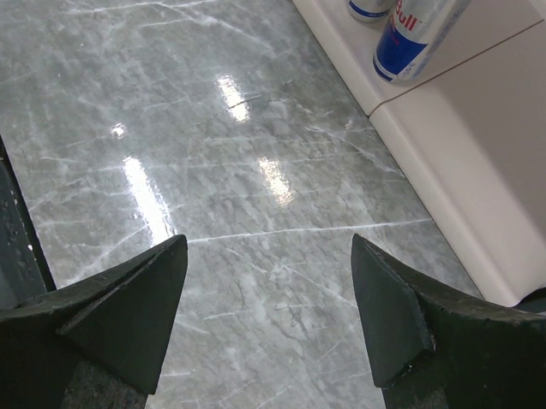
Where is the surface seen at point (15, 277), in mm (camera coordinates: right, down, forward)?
(-257, 73, 337)

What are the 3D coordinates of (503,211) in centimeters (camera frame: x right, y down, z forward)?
(22.6, 0.7, 32.2)

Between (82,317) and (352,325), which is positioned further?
(352,325)

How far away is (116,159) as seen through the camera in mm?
361

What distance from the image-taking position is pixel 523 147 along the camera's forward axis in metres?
0.336

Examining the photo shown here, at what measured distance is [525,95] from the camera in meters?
0.348

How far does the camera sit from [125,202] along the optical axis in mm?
352

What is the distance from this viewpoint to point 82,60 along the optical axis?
38.4 centimetres

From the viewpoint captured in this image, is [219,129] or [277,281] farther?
[219,129]

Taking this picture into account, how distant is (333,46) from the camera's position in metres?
0.366

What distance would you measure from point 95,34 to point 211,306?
0.338m

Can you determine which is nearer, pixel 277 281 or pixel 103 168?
pixel 277 281

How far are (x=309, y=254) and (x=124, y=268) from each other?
0.830 feet

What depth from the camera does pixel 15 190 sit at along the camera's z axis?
1.163 feet

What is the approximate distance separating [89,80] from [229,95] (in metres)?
0.160

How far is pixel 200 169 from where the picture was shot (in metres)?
0.358

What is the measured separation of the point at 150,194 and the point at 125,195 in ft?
0.086
